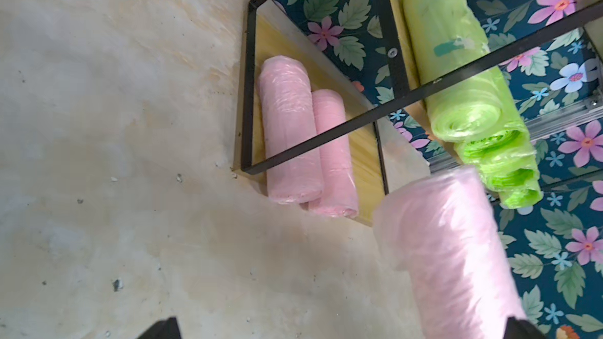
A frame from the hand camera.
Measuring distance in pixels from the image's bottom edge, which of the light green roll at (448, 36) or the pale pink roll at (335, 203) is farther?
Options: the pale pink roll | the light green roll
the light green roll

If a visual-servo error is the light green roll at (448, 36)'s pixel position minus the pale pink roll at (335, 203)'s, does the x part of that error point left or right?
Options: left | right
right

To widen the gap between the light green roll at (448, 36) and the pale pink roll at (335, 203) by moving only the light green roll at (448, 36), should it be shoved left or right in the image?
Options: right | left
right

